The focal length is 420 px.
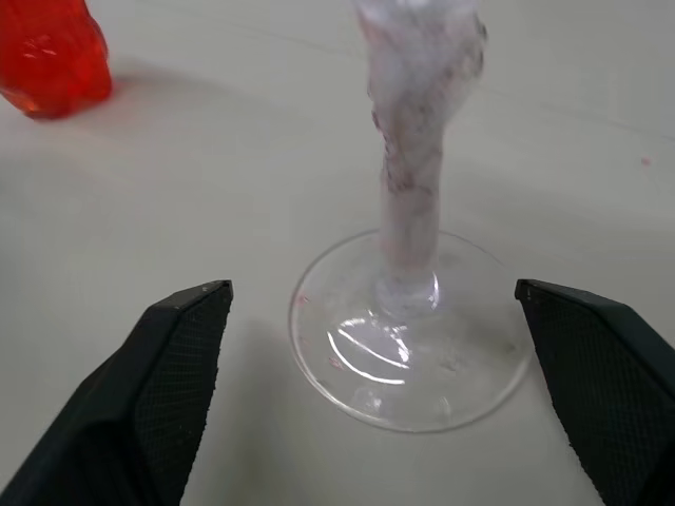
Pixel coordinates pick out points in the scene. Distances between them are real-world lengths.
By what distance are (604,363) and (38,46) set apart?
27.7 cm

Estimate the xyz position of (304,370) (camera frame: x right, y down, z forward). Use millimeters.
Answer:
(-8, 34, 119)

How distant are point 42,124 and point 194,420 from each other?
252mm

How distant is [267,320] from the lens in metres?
0.131

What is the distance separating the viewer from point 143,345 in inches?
2.59

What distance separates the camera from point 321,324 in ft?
0.423

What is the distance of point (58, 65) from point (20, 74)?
1.9 cm

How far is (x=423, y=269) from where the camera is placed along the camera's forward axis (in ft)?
0.392

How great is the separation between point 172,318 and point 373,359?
0.065 meters

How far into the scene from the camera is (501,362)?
0.378ft

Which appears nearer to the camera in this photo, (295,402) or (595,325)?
(595,325)

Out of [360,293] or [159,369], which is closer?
[159,369]

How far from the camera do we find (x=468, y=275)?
134 millimetres

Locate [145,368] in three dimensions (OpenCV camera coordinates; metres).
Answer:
(-0.027, 0.017, 0.061)

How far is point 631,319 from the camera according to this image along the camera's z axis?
0.234ft

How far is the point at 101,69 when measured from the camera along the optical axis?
24.3 cm

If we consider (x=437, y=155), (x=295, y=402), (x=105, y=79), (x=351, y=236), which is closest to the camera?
(x=437, y=155)

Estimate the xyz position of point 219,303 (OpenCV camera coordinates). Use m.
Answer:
(-0.025, 0.011, 0.092)

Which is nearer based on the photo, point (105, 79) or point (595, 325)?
point (595, 325)

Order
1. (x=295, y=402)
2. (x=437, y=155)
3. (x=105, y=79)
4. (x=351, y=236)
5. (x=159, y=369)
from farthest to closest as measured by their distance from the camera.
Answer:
(x=105, y=79), (x=351, y=236), (x=295, y=402), (x=437, y=155), (x=159, y=369)

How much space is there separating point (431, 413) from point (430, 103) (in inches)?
3.07

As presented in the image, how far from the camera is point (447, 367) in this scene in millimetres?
116
